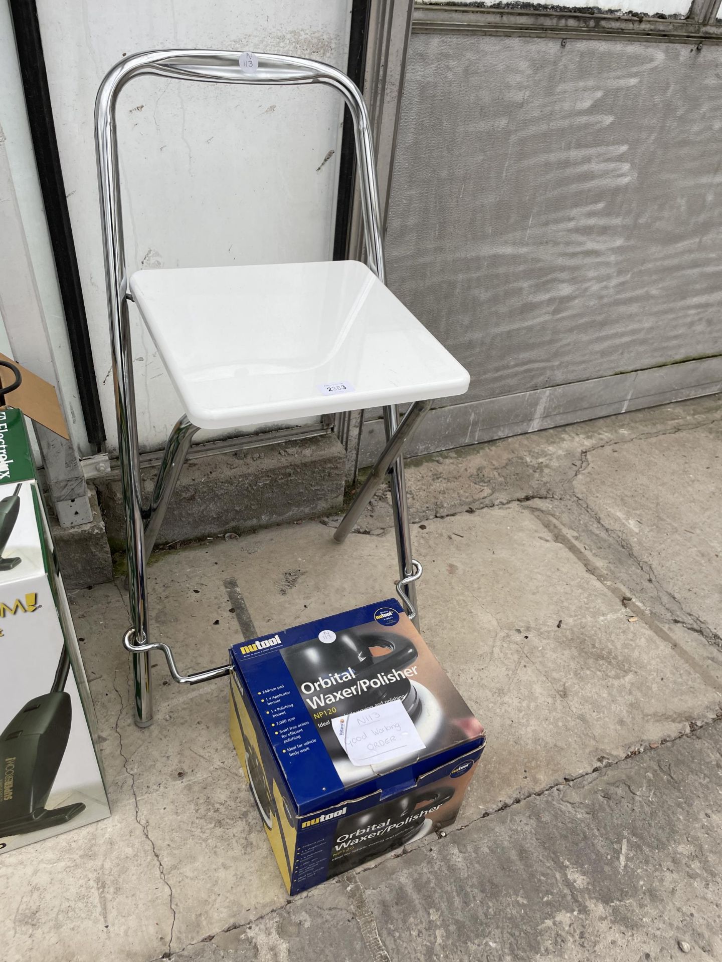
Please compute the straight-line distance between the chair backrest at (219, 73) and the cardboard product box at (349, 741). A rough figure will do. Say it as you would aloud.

seventy-nine centimetres

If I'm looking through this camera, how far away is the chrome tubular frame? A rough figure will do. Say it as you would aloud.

one hundred fourteen centimetres

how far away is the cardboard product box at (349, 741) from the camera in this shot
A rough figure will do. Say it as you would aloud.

one hundred fifteen centimetres

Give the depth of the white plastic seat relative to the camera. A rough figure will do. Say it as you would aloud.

one hundred nine centimetres

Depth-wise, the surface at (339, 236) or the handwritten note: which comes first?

the handwritten note

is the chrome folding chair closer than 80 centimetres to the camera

nope

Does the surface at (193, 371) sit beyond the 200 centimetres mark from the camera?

nope

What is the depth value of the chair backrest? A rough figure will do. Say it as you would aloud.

one hundred eleven centimetres

